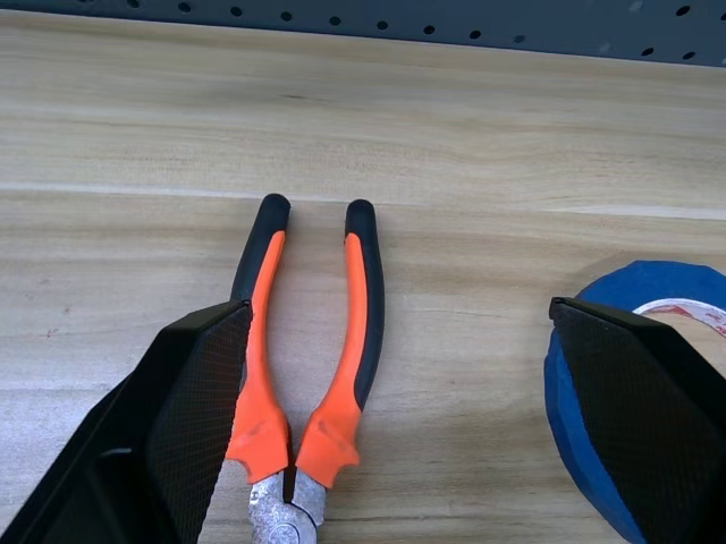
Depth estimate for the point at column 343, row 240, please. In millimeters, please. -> 189
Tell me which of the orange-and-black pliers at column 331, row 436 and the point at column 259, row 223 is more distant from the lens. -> point at column 259, row 223
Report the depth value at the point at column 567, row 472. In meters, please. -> 0.161
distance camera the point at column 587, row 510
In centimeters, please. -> 15.7
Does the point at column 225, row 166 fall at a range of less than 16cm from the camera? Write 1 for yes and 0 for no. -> 0
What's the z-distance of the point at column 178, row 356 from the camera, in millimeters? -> 69
